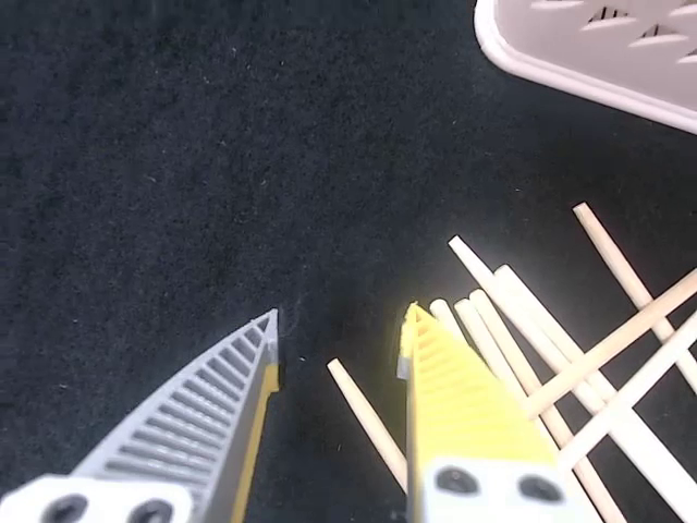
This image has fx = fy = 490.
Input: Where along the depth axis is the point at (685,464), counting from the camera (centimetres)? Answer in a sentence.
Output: In this image, the depth of the point at (685,464) is roughly 16 cm.
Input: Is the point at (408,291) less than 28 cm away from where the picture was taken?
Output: yes
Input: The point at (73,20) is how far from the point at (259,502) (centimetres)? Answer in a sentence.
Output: A string stretched from the point at (259,502) to the point at (73,20) would measure 16 cm.
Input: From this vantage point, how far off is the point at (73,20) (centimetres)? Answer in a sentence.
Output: The point at (73,20) sits 16 cm from the camera.
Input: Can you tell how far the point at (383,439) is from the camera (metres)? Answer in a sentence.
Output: The point at (383,439) has a depth from the camera of 0.15 m.
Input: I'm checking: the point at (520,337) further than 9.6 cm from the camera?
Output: yes
